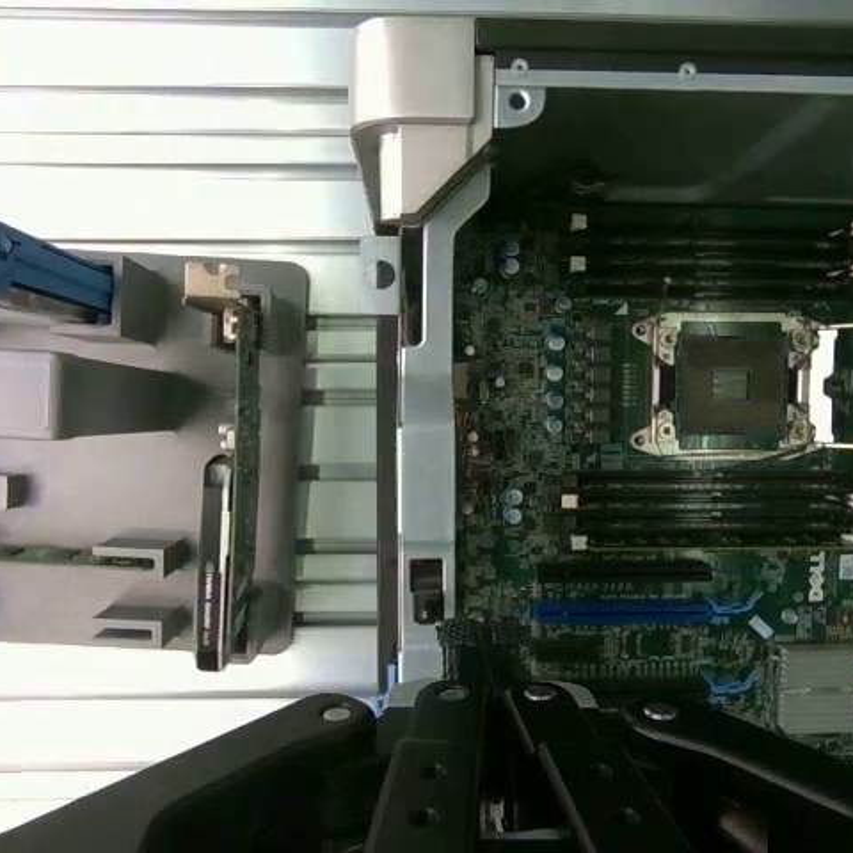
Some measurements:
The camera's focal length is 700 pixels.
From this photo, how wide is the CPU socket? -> 8.1 cm
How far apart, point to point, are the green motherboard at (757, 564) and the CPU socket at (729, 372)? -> 10.1 cm
